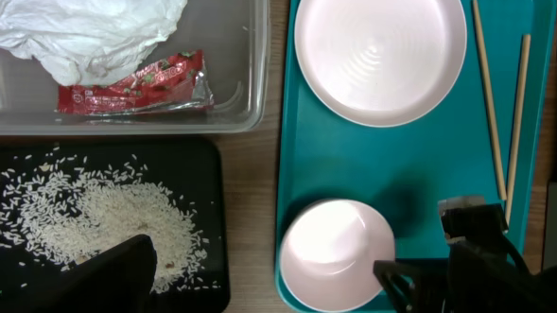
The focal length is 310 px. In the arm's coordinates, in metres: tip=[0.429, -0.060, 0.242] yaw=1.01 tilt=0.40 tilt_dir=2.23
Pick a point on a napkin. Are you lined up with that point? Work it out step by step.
Napkin: at (95, 15)
Where the gripper would land: (269, 155)
Error right in the image: about -0.161 m
Error up in the image: about 0.135 m
Image right, in the arm's axes = (cos(yaw), sin(yaw)) = (cos(1.01), sin(1.01)) = (0.532, 0.847)
Image up, in the arm's axes = (-sin(yaw), cos(yaw)) = (-0.847, 0.532)
Move = error right * image right + error up * image up = -0.161 * (0.532, 0.847) + 0.135 * (-0.847, 0.532) = (-0.200, -0.065) m
Target = tip + move = (0.429, -0.060) + (-0.200, -0.065) = (0.229, -0.125) m
Length of the move = sqrt((-0.200)^2 + (-0.065)^2) = 0.210 m
Lined up (within 0.02 m)? 0.210 >= 0.02, so no
